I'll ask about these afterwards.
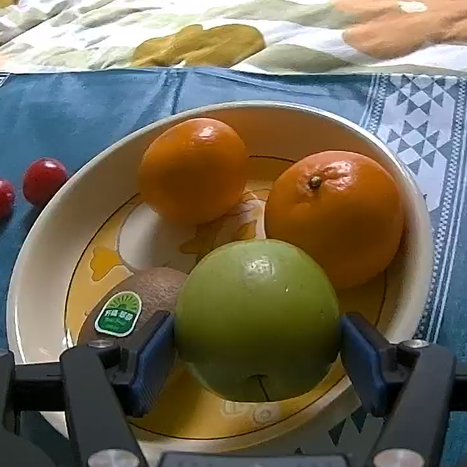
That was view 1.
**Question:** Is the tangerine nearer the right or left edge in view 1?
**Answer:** right

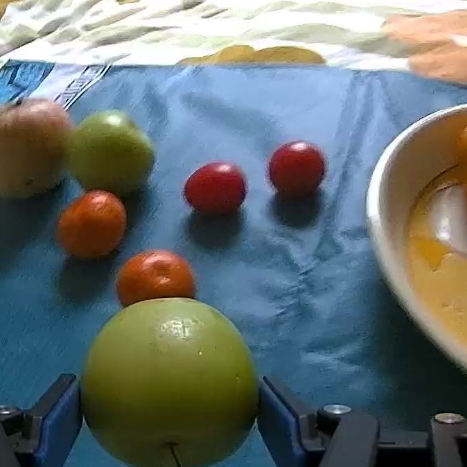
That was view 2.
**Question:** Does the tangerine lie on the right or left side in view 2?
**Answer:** left

